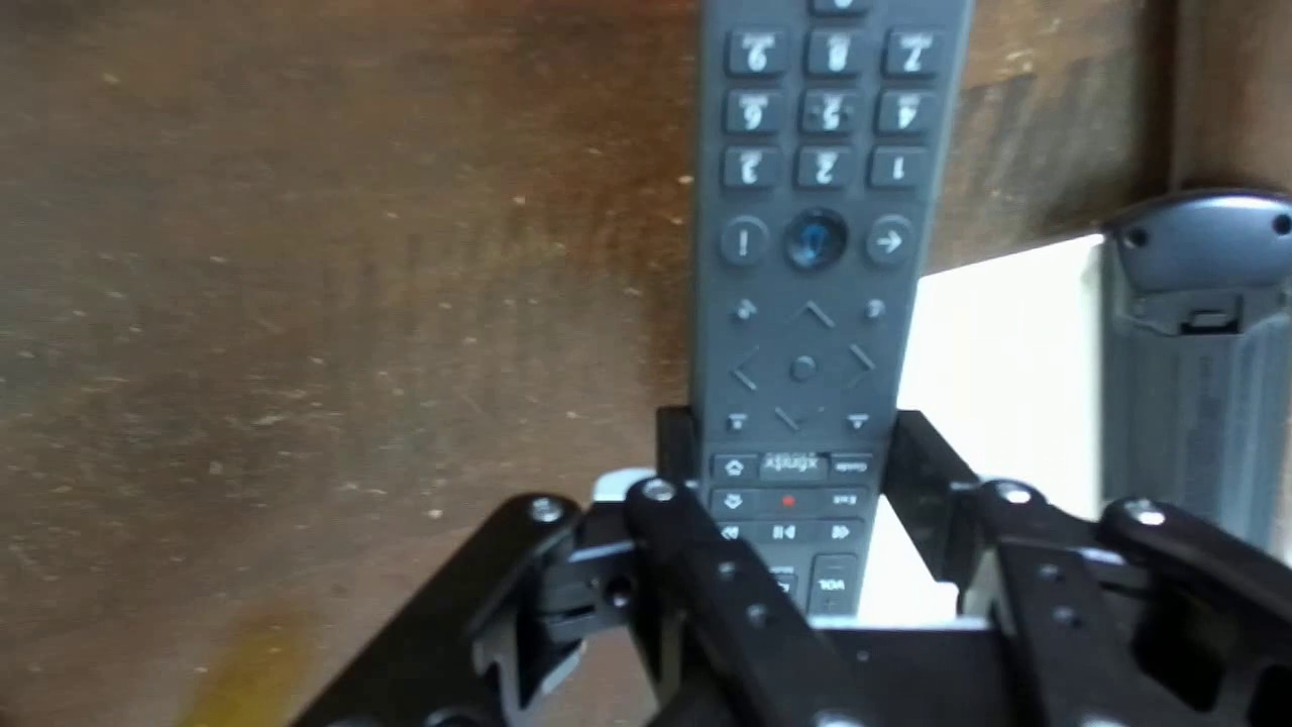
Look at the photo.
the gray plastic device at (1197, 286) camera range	20.8 centimeters.
